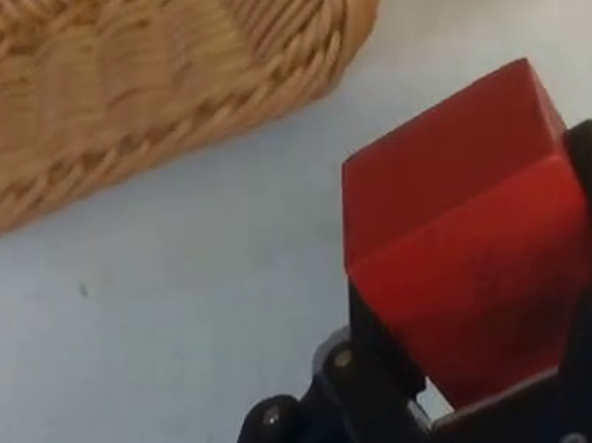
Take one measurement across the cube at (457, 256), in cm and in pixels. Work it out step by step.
Real size ≈ 4.2 cm
Edges: (368, 306), (582, 188)
Size in the image = √((582 − 368)² + (306 − 188)²) = 244 px
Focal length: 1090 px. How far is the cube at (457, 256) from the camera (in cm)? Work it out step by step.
Distance = focal length × real size / size in the image = 1090 × 4.2 / 244 = 18.8 cm
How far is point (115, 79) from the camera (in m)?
0.32
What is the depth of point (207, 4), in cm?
32.6
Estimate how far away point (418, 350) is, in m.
0.20
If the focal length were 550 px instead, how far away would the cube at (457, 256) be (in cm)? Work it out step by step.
Distance = focal length × real size / size in the image = 550 × 4.2 / 244 = 9.5 cm
